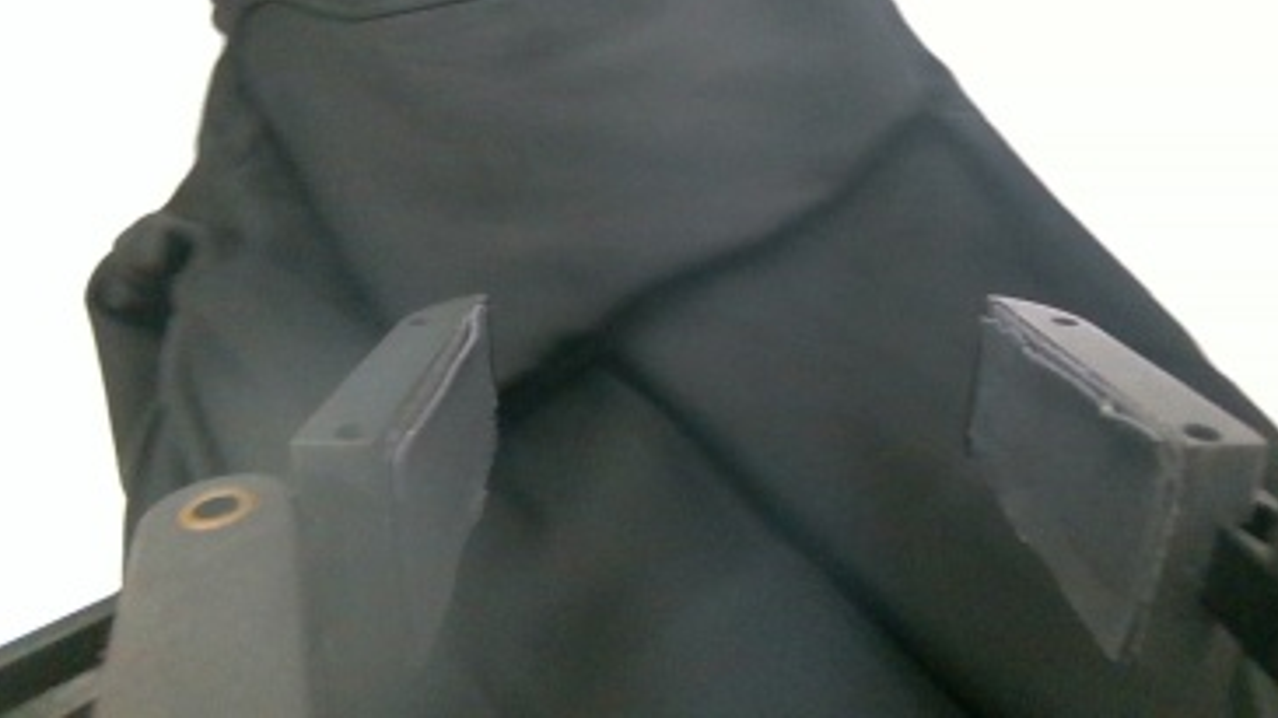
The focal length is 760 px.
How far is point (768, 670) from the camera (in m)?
0.10
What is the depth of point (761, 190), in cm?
16.6
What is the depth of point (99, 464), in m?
0.14
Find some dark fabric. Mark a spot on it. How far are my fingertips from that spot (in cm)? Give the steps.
Where the fingertips would meet: pixel (724, 341), depth ~ 11.2 cm
Dark fabric: pixel (586, 103), depth ~ 18.6 cm
Forward = object depth - fingertip depth = 18.6 - 11.2 = 7.4 cm
Right of the fingertips ~ -2.8 cm
Down from the fingertips ~ -5.4 cm
Straight-line distance = sqrt(forward**2 + right**2 + down**2) = sqrt(7.4**2 + (-2.8)**2 + (-5.4)**2) = 9.6 cm
